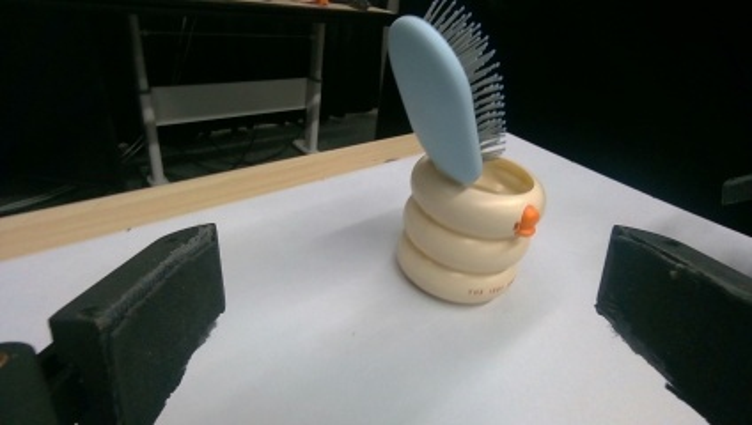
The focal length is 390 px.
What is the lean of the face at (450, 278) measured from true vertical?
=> 11 deg
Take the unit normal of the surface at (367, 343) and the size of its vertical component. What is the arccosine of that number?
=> 0 deg
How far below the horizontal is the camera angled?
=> 32 deg
